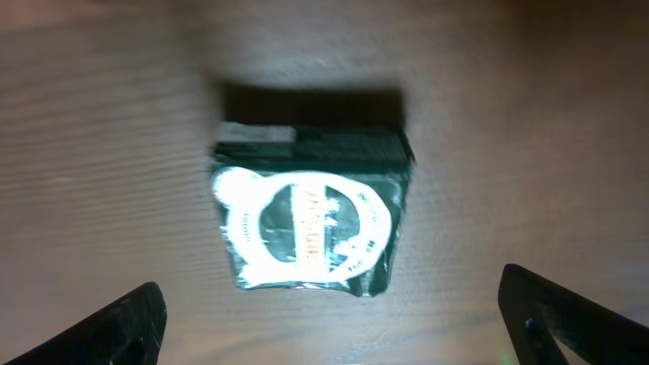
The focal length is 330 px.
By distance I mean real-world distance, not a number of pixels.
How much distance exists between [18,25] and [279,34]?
0.078 m

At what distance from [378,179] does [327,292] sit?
10.3 centimetres

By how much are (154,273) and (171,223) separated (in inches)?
1.57

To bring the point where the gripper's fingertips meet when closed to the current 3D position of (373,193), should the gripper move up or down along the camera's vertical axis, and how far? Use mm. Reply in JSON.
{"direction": "up", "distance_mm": 31}

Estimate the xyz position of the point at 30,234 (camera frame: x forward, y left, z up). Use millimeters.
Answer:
(152, 136, -25)

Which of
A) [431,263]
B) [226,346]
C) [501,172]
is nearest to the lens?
[501,172]

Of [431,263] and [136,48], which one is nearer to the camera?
[136,48]

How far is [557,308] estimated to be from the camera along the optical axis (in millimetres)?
69

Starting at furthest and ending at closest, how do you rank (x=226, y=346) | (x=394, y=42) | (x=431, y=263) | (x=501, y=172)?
1. (x=226, y=346)
2. (x=431, y=263)
3. (x=501, y=172)
4. (x=394, y=42)

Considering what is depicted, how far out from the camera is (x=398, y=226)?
0.106 m

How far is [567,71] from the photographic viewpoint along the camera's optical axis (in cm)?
10.6

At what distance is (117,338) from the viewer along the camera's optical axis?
2.73 inches

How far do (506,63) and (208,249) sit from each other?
144 millimetres

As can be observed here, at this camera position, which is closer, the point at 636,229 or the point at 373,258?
the point at 373,258

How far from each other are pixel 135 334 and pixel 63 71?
87 millimetres

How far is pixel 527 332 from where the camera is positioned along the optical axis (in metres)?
0.079

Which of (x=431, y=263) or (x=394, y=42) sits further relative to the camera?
(x=431, y=263)

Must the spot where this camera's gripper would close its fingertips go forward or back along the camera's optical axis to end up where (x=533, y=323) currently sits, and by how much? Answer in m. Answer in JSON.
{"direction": "back", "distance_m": 0.019}

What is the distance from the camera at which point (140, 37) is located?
0.100 metres

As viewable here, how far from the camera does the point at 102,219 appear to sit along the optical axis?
0.479ft

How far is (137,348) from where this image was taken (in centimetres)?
8.1

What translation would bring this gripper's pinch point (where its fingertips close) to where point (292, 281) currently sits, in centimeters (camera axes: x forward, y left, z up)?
(2.4, 1.0, -0.1)

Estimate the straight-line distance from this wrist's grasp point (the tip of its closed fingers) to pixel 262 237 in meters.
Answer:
0.029

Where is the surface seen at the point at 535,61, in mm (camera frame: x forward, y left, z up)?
(104, -68, 38)

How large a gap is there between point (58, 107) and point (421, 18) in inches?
4.92

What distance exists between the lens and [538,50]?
102mm

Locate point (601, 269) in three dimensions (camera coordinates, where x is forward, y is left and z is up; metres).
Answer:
(0.166, -0.143, -0.045)
